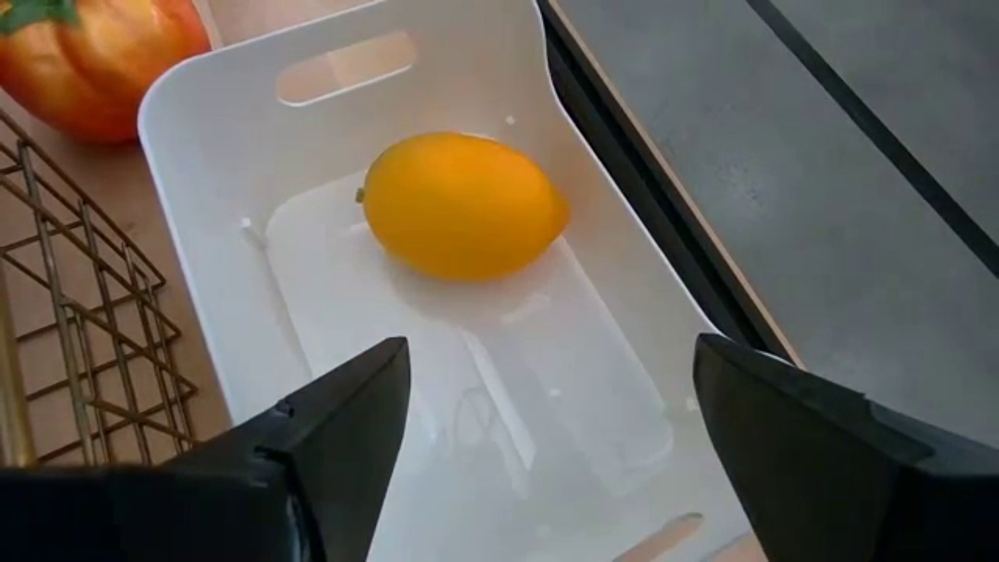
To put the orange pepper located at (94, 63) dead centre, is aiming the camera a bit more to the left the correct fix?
yes
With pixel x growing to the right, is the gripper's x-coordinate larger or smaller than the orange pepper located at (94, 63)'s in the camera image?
larger
